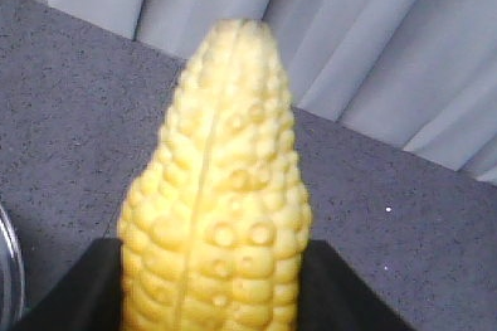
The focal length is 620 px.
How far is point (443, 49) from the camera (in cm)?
62.1
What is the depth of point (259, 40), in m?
0.115
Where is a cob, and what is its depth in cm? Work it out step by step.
Pixel: (214, 225)
Edges: (118, 234), (307, 239)
Span in pixels = sqrt((307 - 118)^2 + (239 - 234)^2) = 189 px
Actual span: about 3.4 cm
Depth = focal length * actual span / span in pixels = 620 * 3.4 / 189 = 11.2 cm
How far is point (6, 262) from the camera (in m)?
0.365
